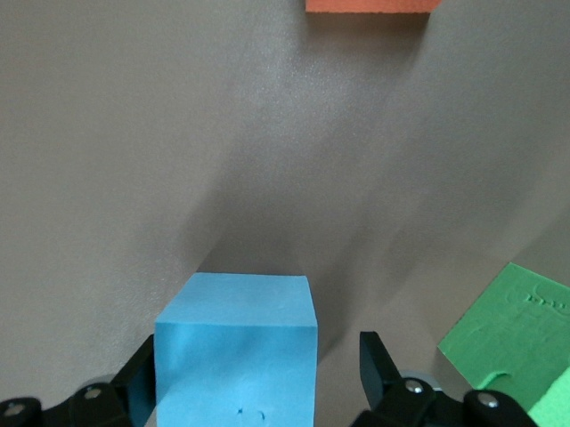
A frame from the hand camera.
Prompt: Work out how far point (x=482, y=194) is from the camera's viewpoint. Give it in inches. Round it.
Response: 7 inches

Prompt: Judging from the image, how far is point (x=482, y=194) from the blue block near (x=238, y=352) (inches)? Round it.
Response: 6 inches

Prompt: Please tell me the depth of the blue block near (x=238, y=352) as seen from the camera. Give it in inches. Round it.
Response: 5 inches

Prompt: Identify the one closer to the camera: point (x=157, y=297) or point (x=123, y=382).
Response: point (x=123, y=382)

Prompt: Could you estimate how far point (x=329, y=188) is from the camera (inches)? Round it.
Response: 7 inches

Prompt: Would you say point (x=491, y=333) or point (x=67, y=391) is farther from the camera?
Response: point (x=67, y=391)

